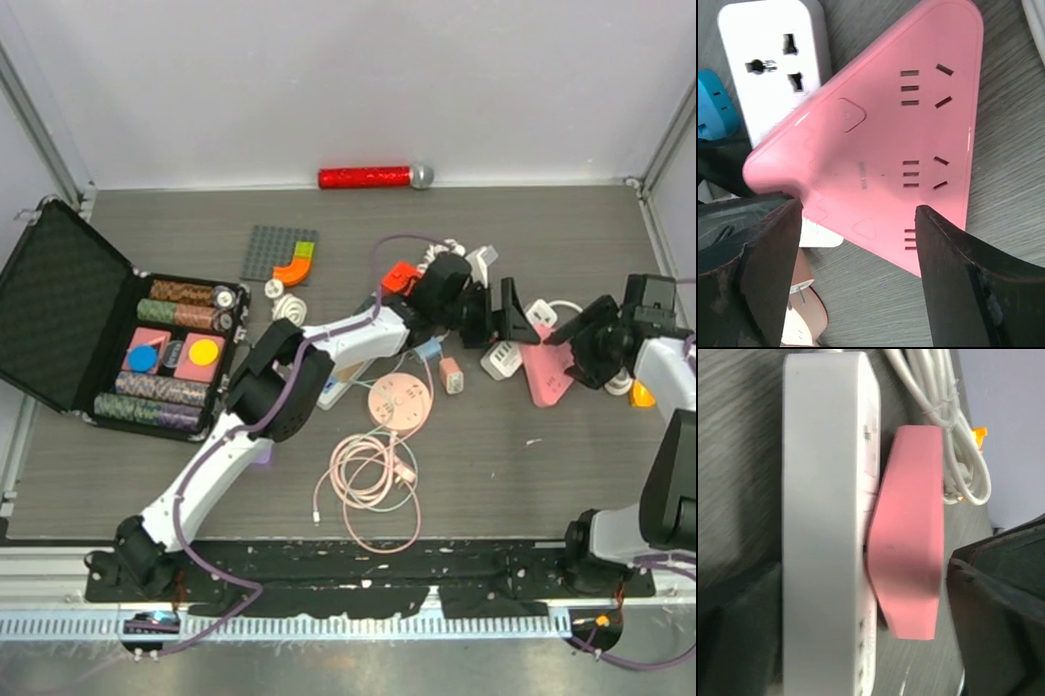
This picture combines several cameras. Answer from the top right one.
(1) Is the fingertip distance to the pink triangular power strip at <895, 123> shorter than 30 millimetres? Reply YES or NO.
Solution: NO
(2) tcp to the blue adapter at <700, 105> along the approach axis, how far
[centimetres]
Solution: 12.2 centimetres
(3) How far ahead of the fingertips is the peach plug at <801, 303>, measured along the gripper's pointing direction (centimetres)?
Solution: 1.8 centimetres
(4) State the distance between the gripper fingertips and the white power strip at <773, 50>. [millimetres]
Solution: 93 millimetres
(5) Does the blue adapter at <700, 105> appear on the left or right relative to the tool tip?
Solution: Left
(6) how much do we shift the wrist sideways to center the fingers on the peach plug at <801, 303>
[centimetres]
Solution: Left: 6.0 centimetres
